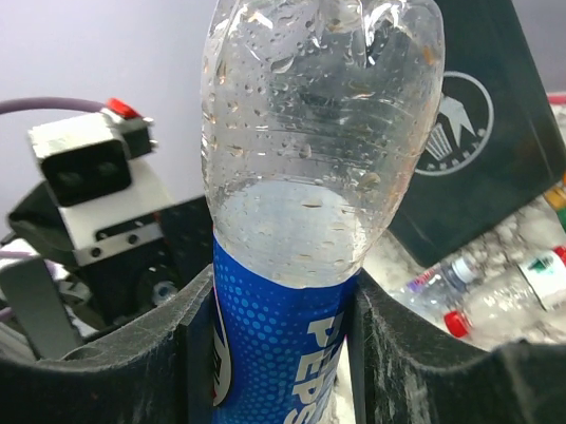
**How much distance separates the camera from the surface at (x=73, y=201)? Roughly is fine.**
23 cm

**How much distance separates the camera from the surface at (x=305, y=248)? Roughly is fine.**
10 cm

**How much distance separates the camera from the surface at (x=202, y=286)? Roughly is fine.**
12 cm

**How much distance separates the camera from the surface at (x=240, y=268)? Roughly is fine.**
10 cm

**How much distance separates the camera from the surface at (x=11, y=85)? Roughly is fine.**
68 cm

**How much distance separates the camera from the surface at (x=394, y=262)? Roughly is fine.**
69 cm

